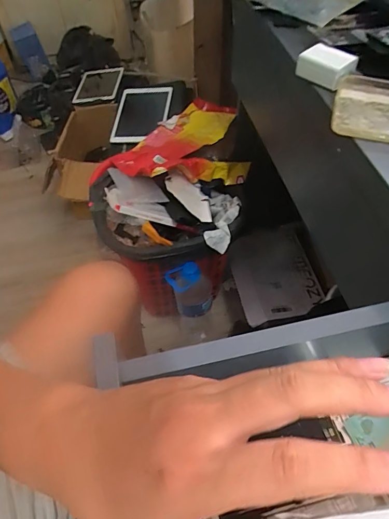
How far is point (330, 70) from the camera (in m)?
0.393
